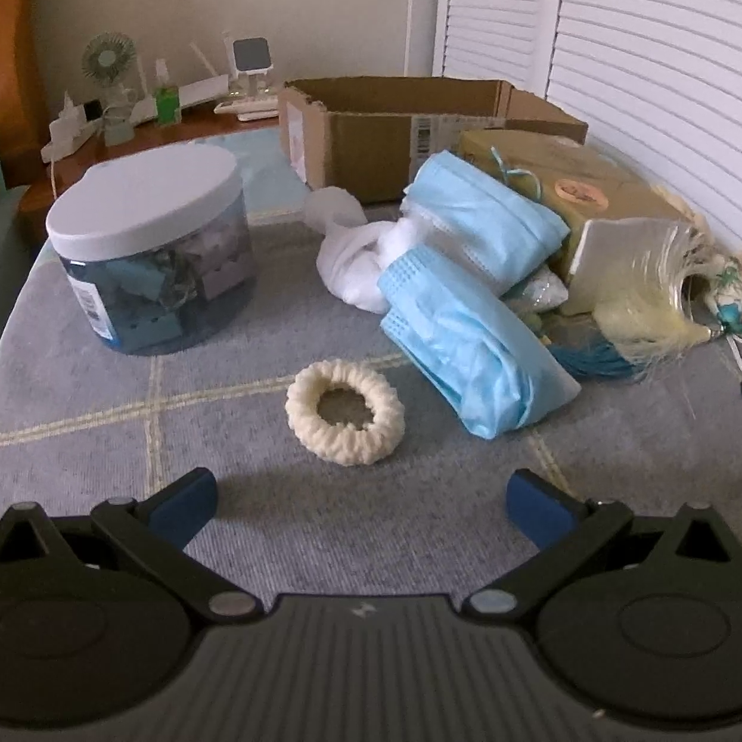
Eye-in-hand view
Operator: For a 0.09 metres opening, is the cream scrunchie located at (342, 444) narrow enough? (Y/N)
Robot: Y
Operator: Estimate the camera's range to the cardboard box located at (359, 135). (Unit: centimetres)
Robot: around 25.0 centimetres
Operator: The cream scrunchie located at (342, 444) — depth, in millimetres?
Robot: around 152 millimetres
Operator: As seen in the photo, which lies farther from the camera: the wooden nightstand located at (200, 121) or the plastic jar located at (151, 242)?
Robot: the wooden nightstand
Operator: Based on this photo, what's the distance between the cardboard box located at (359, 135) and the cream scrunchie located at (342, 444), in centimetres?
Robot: around 19.7 centimetres
